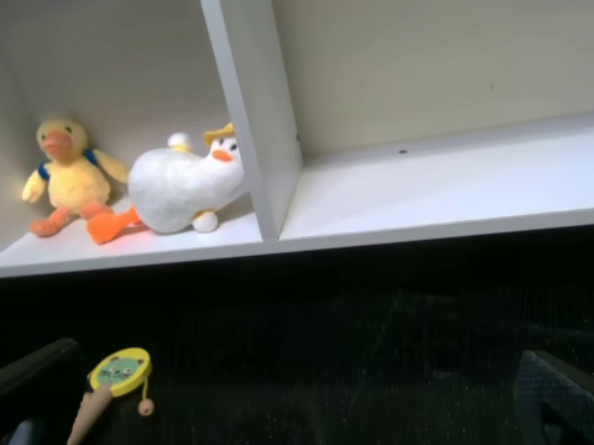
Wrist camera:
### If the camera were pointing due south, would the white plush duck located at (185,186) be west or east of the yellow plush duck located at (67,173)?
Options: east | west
west

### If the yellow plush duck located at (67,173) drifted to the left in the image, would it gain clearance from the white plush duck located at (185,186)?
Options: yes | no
yes

